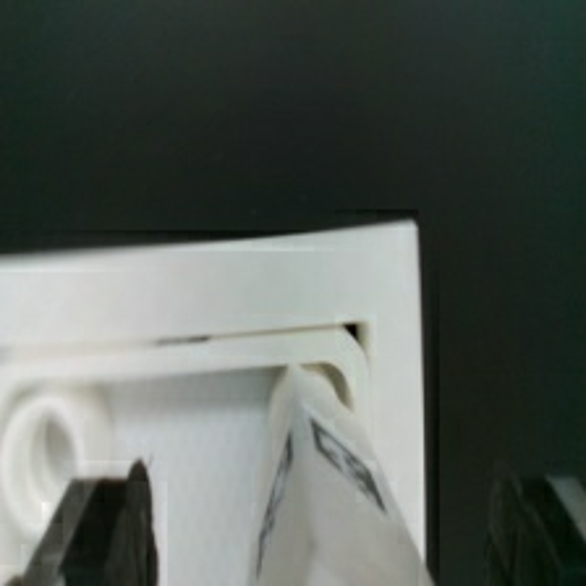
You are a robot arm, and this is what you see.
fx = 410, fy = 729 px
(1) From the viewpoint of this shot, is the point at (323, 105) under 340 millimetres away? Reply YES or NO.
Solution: YES.
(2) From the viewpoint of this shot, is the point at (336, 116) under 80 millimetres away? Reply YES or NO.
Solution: NO.
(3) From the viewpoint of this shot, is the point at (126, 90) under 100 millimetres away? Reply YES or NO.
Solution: NO.
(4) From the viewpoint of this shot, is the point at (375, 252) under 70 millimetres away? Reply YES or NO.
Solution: NO.
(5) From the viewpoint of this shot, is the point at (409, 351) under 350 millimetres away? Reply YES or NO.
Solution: YES.
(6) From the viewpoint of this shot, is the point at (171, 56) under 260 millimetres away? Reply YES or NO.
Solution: YES.
